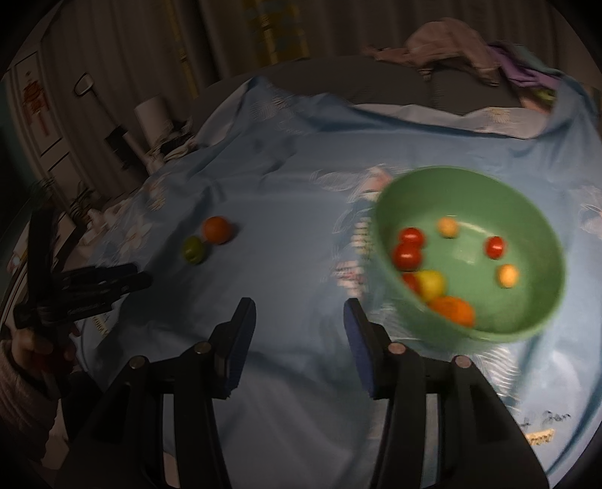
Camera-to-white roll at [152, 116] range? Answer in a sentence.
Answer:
In this image, the depth of the white roll at [152, 116] is roughly 90.5 centimeters.
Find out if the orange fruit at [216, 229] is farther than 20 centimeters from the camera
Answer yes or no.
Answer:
Yes.
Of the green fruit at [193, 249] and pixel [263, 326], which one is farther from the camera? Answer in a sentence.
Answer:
Checking pixel [263, 326] against the green fruit at [193, 249], the farther from the camera turns out to be the green fruit at [193, 249].
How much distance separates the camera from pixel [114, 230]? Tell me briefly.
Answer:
Pixel [114, 230] is at a depth of 41.9 centimeters.
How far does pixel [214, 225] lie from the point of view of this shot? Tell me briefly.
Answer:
The camera depth at pixel [214, 225] is 30.2 centimeters.
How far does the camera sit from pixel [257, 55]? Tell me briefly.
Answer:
The range from the camera to pixel [257, 55] is 80.2 centimeters.
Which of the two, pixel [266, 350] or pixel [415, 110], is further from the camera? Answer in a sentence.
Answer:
Of pixel [266, 350] and pixel [415, 110], the camera is farther from pixel [415, 110].
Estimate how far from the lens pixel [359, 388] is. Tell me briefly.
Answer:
Pixel [359, 388] sits 14.1 centimeters from the camera.
